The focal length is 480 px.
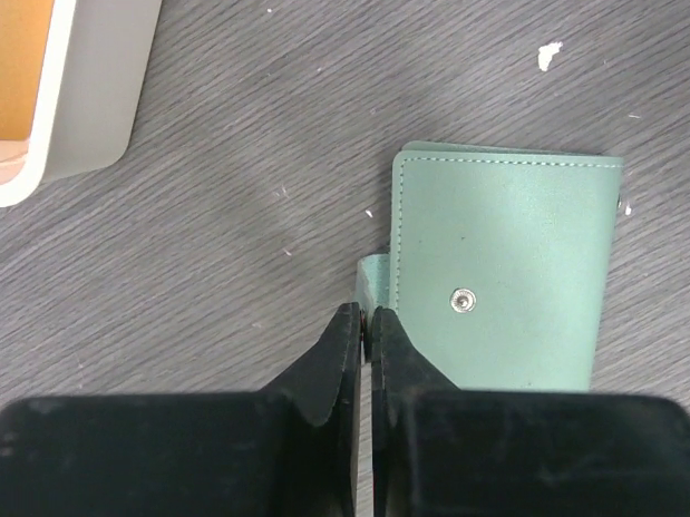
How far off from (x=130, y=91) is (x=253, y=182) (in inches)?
1.97

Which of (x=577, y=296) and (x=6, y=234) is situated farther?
(x=6, y=234)

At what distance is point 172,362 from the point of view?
20.1cm

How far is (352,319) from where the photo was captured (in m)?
0.134

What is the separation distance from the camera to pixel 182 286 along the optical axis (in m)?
0.194

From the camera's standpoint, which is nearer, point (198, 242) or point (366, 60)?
point (366, 60)

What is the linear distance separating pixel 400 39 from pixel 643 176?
0.100m

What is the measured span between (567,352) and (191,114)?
0.165m

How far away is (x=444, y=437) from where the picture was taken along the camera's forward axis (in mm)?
36

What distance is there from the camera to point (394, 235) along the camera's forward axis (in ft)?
0.566

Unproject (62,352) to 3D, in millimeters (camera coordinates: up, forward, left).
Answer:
(-39, 205, 117)

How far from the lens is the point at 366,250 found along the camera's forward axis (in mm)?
183

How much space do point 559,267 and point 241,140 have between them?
0.123 meters

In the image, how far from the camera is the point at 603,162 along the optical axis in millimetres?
160

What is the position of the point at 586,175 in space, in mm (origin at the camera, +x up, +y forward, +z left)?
(28, 159, -83)

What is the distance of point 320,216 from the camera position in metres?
0.182

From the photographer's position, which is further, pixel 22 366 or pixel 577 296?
pixel 22 366

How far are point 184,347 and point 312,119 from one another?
104 mm

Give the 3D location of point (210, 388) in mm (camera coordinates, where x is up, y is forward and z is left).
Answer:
(-54, 202, 56)

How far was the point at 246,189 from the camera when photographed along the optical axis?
183 millimetres

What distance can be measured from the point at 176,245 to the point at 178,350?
0.143ft
